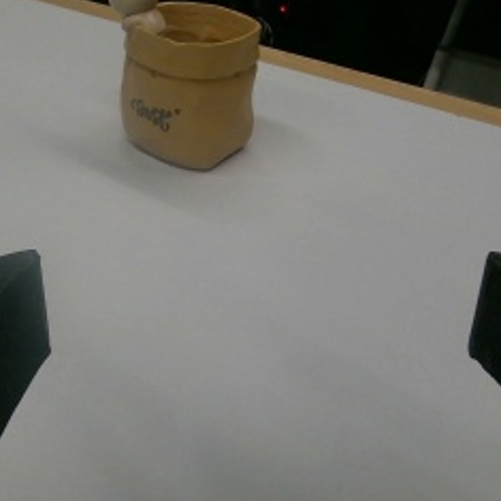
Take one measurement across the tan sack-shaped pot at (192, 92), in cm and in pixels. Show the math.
Real size ≈ 7.6 cm
Edges: (122, 80), (249, 90)
Size in the image = √((249 - 122)² + (90 - 80)²) = 127 px
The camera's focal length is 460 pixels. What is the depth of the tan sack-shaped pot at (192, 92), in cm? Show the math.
Distance from the camera = focal length × real size / size in the image = 460 × 7.6 / 127 = 27.5 cm
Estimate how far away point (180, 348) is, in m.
0.19
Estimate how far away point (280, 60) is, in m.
0.49
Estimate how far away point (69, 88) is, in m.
0.37
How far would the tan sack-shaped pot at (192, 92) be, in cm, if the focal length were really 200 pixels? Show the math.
Distance from the camera = focal length × real size / size in the image = 200 × 7.6 / 127 = 12.0 cm
